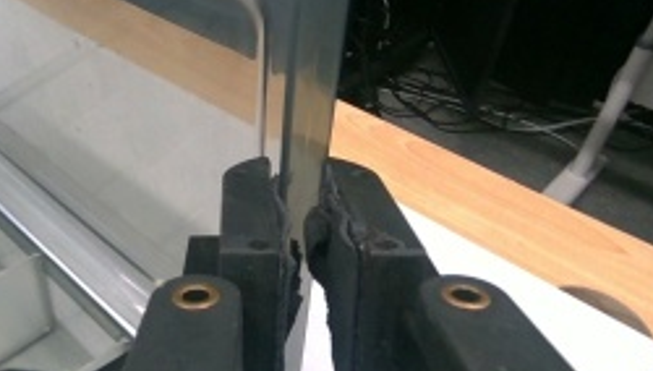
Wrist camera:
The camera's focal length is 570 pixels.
Q1. Please estimate how far the spot at pixel x=450, y=254 lies from the spot at pixel x=411, y=142. Use centimetres. Number only.
A1. 12.9

Q2. At what distance from the camera does the spot at pixel x=450, y=254 appear in centimetres? Number only.
A2. 28.3

Q3. Work out how far the spot at pixel x=555, y=171 is from the camera's viewpoint. Use centimetres. Number only.
A3. 164.7

Q4. What's the distance to the spot at pixel x=536, y=244 from the camera position in centimetres? Number only.
A4. 33.3

Q5. camera to the spot at pixel x=37, y=359 distance pls
Use centimetres. Number only.
A5. 19.8

